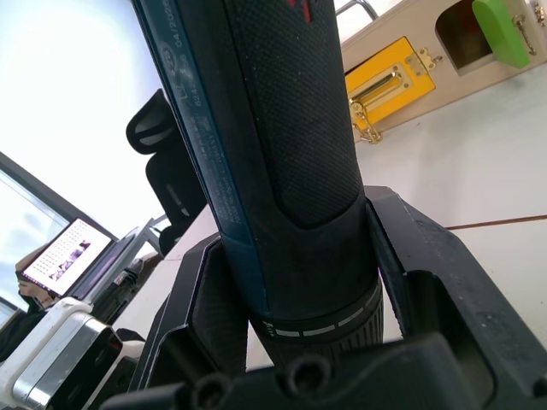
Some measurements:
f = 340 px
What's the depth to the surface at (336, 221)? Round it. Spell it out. seven centimetres
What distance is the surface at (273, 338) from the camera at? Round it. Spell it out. eight centimetres
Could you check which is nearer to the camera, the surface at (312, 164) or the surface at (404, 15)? the surface at (312, 164)
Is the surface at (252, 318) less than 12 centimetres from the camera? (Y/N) Y
